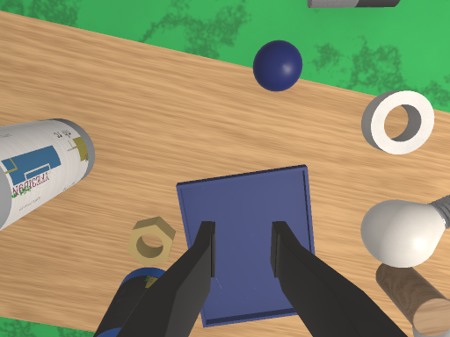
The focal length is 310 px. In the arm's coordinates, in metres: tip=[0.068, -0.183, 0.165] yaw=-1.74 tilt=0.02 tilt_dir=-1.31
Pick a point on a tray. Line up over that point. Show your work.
Tray: pixel (247, 238)
Going straight down, the gripper lands at: (232, 173)
Offset right in the image: about 0.014 m
Offset up in the image: about -0.065 m
Image right, in the arm's axes = (cos(yaw), sin(yaw)) = (cos(-1.74), sin(-1.74)) = (-0.168, -0.986)
Image up, in the arm's axes = (-sin(yaw), cos(yaw)) = (0.986, -0.168)
Move = offset right * image right + offset up * image up = 0.014 * (-0.168, -0.986) + (-0.065) * (0.986, -0.168) = (-0.066, -0.003) m
Goal = tip + move = (0.068, -0.183) + (-0.066, -0.003) = (0.002, -0.186) m
Length of the move = sqrt((-0.066)^2 + (-0.003)^2) = 0.066 m
Lined up to begin with (within 0.02 m)? 0.066 >= 0.02, so no
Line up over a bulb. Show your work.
Bulb: pixel (404, 230)
Going straight down, the gripper lands at: (232, 173)
Offset right in the image: about 0.137 m
Offset up in the image: about -0.033 m
Image right, in the arm's axes = (cos(yaw), sin(yaw)) = (cos(-1.74), sin(-1.74)) = (-0.168, -0.986)
Image up, in the arm's axes = (-sin(yaw), cos(yaw)) = (0.986, -0.168)
Move = offset right * image right + offset up * image up = 0.137 * (-0.168, -0.986) + (-0.033) * (0.986, -0.168) = (-0.056, -0.130) m
Goal = tip + move = (0.068, -0.183) + (-0.056, -0.130) = (0.012, -0.313) m
Length of the move = sqrt((-0.056)^2 + (-0.130)^2) = 0.142 m
Lined up to begin with (within 0.02 m)? 0.142 >= 0.02, so no
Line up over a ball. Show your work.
Ball: pixel (277, 66)
Going straight down, the gripper lands at: (232, 173)
Offset right in the image: about 0.031 m
Offset up in the image: about 0.094 m
Image right, in the arm's axes = (cos(yaw), sin(yaw)) = (cos(-1.74), sin(-1.74)) = (-0.168, -0.986)
Image up, in the arm's axes = (-sin(yaw), cos(yaw)) = (0.986, -0.168)
Move = offset right * image right + offset up * image up = 0.031 * (-0.168, -0.986) + 0.094 * (0.986, -0.168) = (0.087, -0.046) m
Goal = tip + move = (0.068, -0.183) + (0.087, -0.046) = (0.155, -0.229) m
Length of the move = sqrt(0.087^2 + (-0.046)^2) = 0.098 m
Lined up to begin with (within 0.02 m)? 0.098 >= 0.02, so no
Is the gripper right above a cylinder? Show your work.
Cylinder: pixel (416, 298)
Going straight down, the gripper lands at: (232, 173)
Offset right in the image: about 0.153 m
Offset up in the image: about -0.096 m
Image right, in the arm's axes = (cos(yaw), sin(yaw)) = (cos(-1.74), sin(-1.74)) = (-0.168, -0.986)
Image up, in the arm's axes = (-sin(yaw), cos(yaw)) = (0.986, -0.168)
Move = offset right * image right + offset up * image up = 0.153 * (-0.168, -0.986) + (-0.096) * (0.986, -0.168) = (-0.120, -0.135) m
Goal = tip + move = (0.068, -0.183) + (-0.120, -0.135) = (-0.052, -0.318) m
Length of the move = sqrt((-0.120)^2 + (-0.135)^2) = 0.181 m
Lined up (within 0.02 m)? 0.181 >= 0.02, so no
